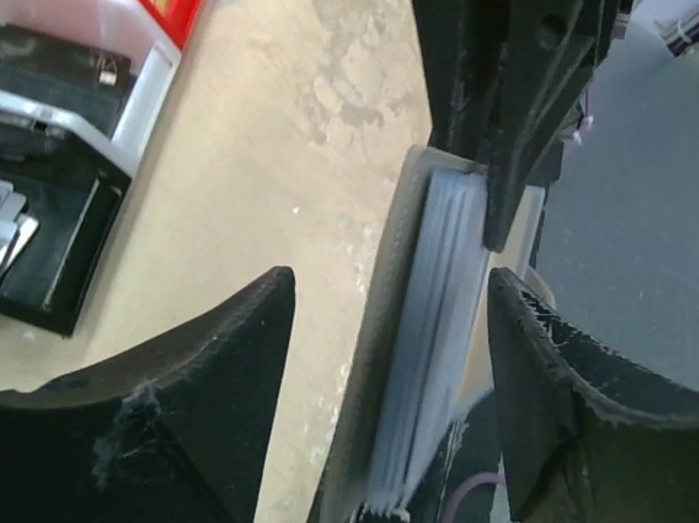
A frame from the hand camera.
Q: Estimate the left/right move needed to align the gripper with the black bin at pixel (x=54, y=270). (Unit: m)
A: left 0.251 m
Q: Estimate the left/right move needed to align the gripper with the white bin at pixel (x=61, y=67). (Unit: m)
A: left 0.274 m
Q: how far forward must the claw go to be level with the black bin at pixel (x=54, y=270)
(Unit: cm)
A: 14.1 cm
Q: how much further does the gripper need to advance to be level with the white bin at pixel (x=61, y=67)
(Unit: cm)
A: 28.5 cm
